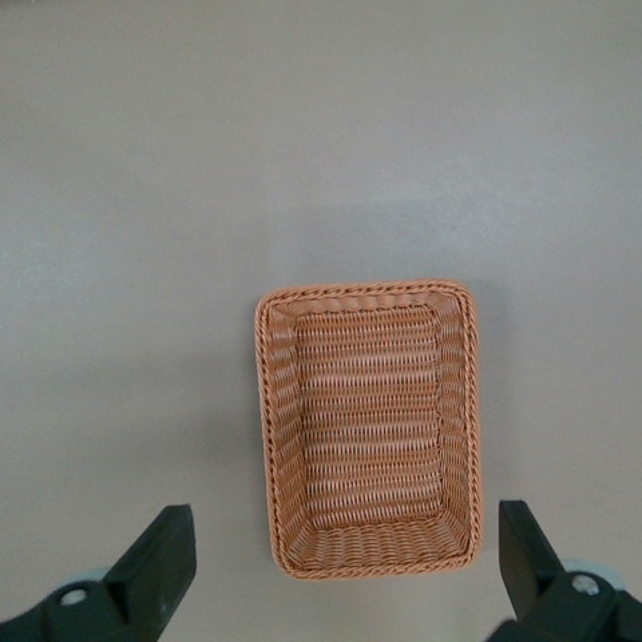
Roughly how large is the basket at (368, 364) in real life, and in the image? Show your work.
Physical size: about 32.6 cm
Edge pixels: (363, 284), (378, 574)
Size in pixels = sqrt((378 - 363)^2 + (574 - 284)^2) = 290 px
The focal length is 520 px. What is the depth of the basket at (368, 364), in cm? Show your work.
Distance from the camera = focal length * physical size / size in pixels = 520 * 32.6 / 290 = 58.5 cm
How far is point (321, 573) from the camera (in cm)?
57.8
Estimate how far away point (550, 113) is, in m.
0.610
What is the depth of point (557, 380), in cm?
64.0
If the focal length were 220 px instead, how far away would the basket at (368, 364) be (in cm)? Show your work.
Distance from the camera = focal length * physical size / size in pixels = 220 * 32.6 / 290 = 24.7 cm
